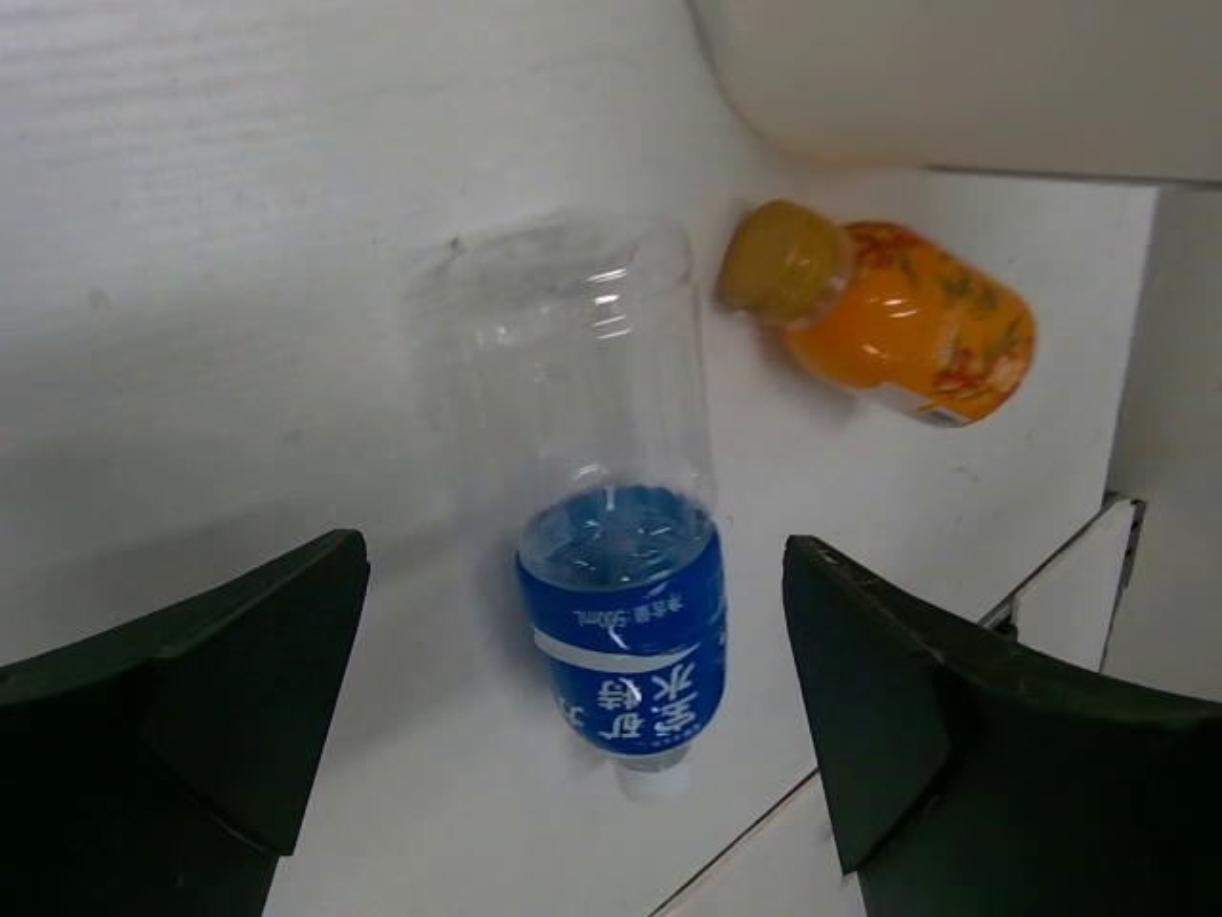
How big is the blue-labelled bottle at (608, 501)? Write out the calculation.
True size ≈ 20.7 cm
Endpoints: (560, 214), (657, 794)
Size in pixels = √((657 - 560)² + (794 - 214)²) = 588 px
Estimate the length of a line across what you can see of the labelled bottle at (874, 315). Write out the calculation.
True size ≈ 6.0 cm
Endpoints: (839, 386), (916, 233)
Size in pixels = √((916 - 839)² + (386 - 233)²) = 171 px
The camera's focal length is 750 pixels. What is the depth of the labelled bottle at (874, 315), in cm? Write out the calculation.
Distance = focal length × true size / size in pixels = 750 × 6.0 / 171 = 26.3 cm
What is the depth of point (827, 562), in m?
0.122
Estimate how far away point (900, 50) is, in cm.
19.1
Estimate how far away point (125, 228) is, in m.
0.164
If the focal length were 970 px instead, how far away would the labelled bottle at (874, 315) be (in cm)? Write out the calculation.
Distance = focal length × true size / size in pixels = 970 × 6.0 / 171 = 34.0 cm
